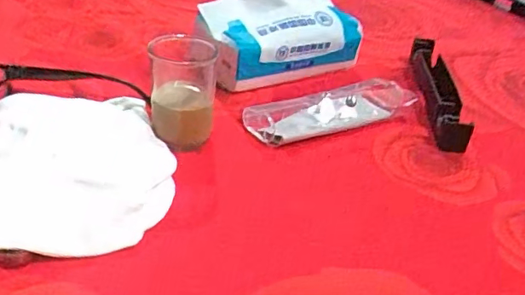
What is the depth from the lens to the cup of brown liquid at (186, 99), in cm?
42.3
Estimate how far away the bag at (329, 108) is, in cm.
48.1
